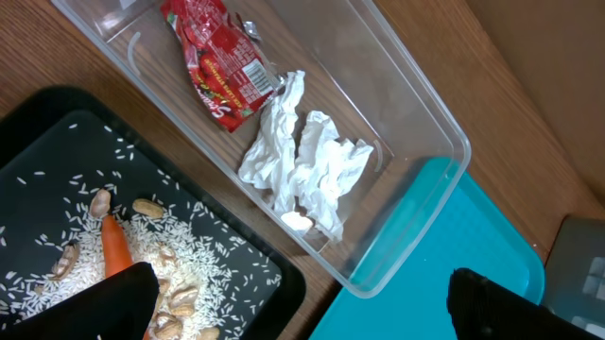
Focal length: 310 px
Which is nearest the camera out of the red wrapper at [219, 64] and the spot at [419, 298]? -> It looks like the red wrapper at [219, 64] is nearer.
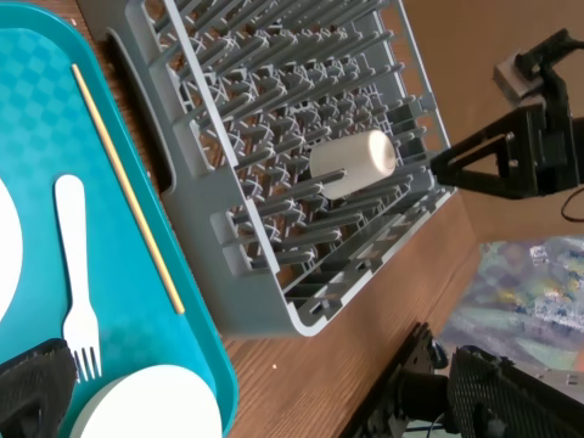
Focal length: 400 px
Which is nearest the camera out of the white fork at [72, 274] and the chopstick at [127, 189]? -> It looks like the white fork is nearer.
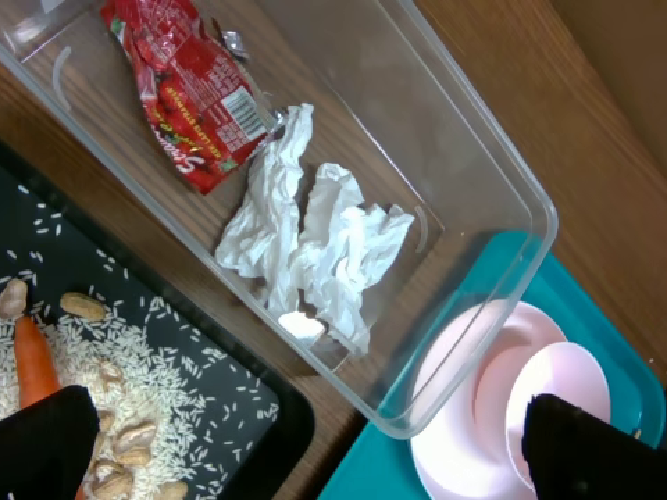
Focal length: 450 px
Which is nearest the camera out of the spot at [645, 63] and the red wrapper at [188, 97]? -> It looks like the red wrapper at [188, 97] is nearer.
